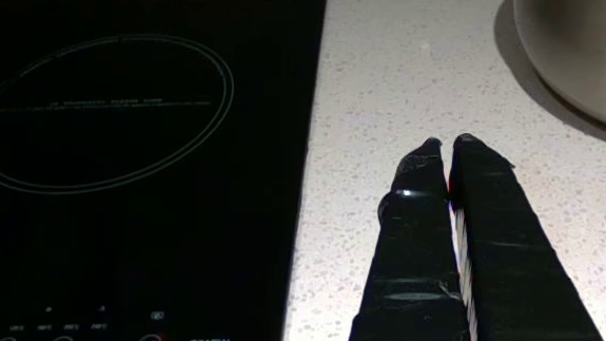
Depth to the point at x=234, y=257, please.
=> 16.0 inches
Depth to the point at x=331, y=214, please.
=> 16.6 inches
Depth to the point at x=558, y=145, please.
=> 17.3 inches
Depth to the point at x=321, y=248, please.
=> 15.9 inches
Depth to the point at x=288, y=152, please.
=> 18.3 inches
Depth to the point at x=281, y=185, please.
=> 17.5 inches
